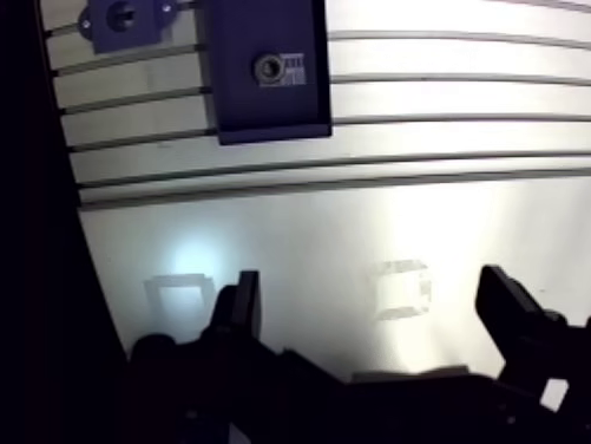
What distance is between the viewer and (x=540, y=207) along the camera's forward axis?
0.559 m

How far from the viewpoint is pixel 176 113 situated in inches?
19.86

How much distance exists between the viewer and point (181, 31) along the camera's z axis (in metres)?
0.461

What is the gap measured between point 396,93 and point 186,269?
0.346m

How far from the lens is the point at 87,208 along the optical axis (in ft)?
1.789

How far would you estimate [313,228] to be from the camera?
565 mm

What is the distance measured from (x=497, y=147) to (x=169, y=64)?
411mm

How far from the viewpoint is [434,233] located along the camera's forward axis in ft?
1.880

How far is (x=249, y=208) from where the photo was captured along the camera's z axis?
21.66 inches

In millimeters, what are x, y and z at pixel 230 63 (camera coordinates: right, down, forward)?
(-71, -175, 474)

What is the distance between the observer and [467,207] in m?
0.558

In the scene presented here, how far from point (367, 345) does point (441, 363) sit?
0.139 m

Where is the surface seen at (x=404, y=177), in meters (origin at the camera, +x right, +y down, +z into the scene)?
(0.134, -0.055, 0.548)

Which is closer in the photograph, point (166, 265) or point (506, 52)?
point (506, 52)

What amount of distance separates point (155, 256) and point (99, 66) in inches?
10.01

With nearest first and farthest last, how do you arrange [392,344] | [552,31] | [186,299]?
1. [552,31]
2. [186,299]
3. [392,344]

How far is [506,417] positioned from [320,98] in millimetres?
449

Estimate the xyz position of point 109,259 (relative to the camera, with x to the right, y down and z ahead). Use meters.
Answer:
(-0.251, 0.050, 0.575)

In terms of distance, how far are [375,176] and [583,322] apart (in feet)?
1.571

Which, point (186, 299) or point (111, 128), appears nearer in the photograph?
point (111, 128)

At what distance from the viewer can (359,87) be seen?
498 mm

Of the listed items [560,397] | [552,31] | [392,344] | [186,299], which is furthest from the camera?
[560,397]

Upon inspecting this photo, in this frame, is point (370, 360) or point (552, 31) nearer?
point (552, 31)
